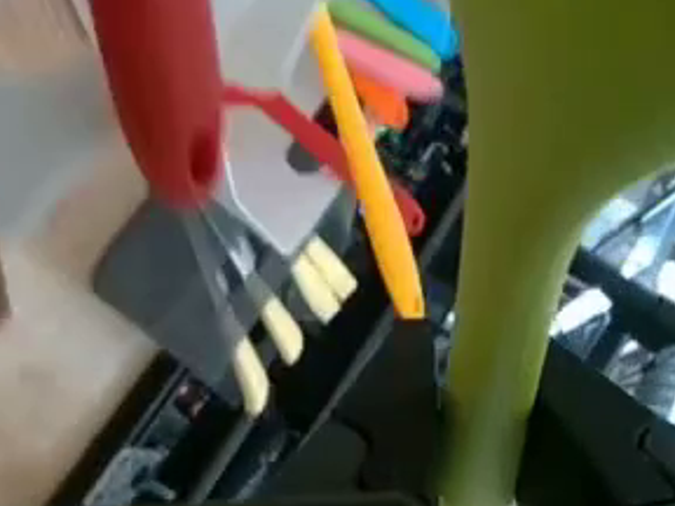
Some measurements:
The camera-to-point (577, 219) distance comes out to 7.3 centimeters.
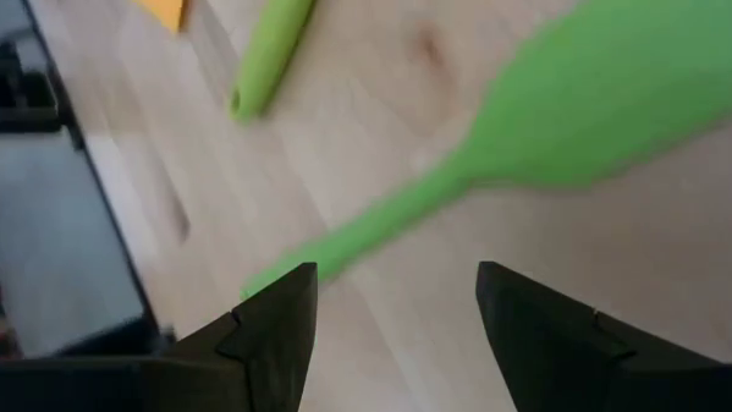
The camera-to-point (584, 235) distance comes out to 10.0 centimeters.
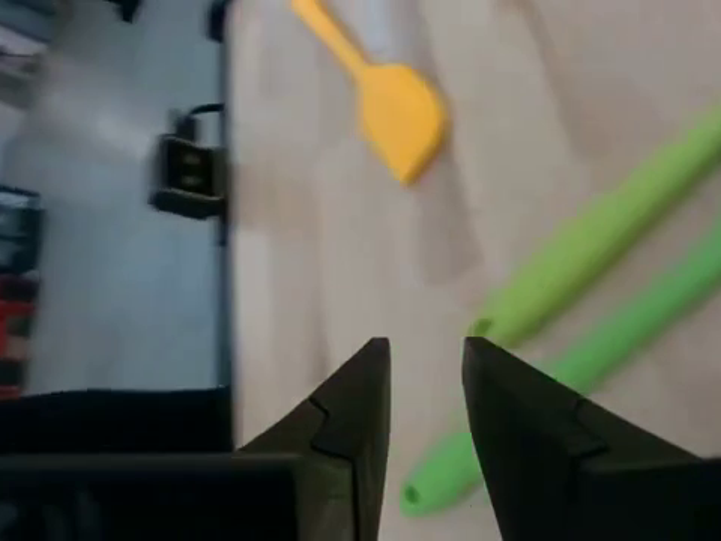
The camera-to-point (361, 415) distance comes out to 6.8 centimeters.
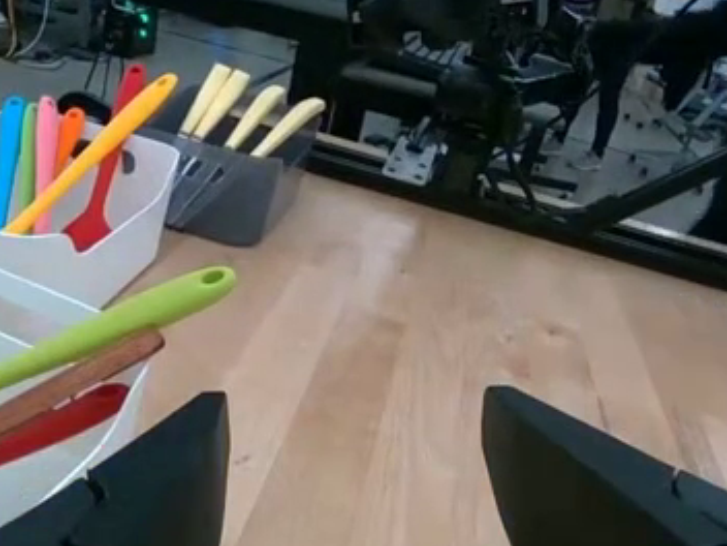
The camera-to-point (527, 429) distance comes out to 9.1 centimeters.
